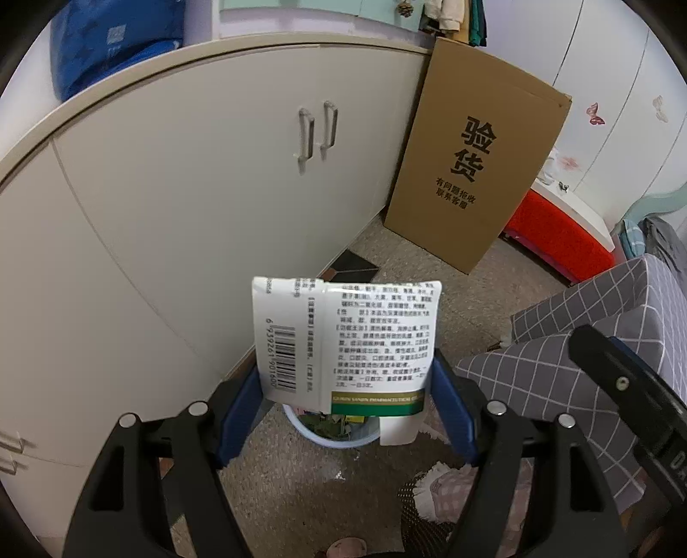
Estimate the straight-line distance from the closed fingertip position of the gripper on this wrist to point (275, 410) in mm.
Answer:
670

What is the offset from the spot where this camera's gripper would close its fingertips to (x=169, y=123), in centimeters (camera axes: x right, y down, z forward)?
(-18.7, -20.9, 6.2)

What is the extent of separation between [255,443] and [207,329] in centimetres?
38.9

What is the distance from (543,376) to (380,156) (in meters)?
0.734

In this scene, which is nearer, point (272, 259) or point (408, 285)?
point (408, 285)

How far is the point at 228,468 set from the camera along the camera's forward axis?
56.1cm

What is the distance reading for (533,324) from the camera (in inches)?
15.40

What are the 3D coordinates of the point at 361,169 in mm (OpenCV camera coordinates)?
(45, -331, 692)

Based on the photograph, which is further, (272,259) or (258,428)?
(258,428)

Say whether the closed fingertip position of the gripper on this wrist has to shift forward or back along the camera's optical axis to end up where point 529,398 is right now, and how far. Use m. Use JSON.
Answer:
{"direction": "forward", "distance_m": 0.109}

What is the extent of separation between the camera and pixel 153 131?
18.2 centimetres

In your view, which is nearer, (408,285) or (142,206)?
(408,285)

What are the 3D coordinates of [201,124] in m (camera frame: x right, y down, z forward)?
(-0.168, -0.190, 0.230)

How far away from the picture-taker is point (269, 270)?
0.573m

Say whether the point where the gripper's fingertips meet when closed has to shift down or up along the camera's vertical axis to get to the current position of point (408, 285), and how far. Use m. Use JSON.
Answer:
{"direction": "up", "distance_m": 0.035}

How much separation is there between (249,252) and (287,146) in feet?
0.671

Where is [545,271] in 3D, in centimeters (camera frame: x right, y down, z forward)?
(110.1, -8.6, 115.2)

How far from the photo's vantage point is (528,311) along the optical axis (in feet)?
1.375

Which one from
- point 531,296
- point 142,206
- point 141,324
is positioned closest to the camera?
point 142,206

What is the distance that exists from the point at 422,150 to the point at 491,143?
248mm

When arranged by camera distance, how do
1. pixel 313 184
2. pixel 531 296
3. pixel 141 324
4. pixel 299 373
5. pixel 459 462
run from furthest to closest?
pixel 531 296
pixel 459 462
pixel 313 184
pixel 141 324
pixel 299 373

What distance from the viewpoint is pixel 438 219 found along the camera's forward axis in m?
0.959

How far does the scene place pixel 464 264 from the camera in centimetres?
102.9

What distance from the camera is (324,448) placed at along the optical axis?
64.0cm

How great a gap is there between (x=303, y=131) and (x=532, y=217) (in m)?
1.152

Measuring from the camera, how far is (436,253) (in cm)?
107.2

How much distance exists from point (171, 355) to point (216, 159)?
13.58 inches
